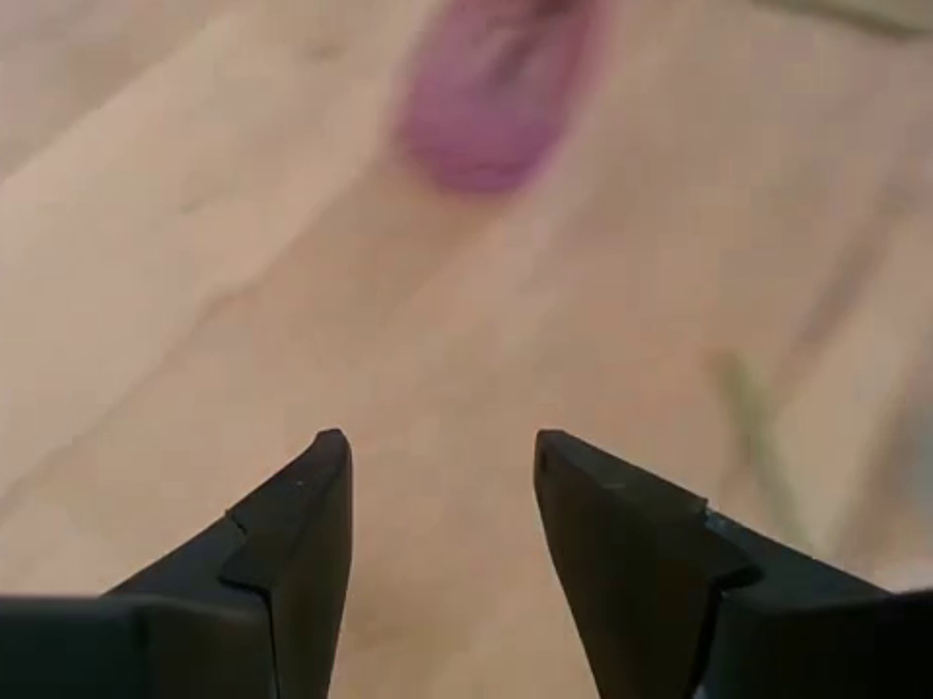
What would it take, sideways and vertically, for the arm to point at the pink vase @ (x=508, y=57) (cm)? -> The offset is 4.7 cm to the right and 8.7 cm up.
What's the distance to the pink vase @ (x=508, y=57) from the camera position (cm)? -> 28.8 cm from the camera.
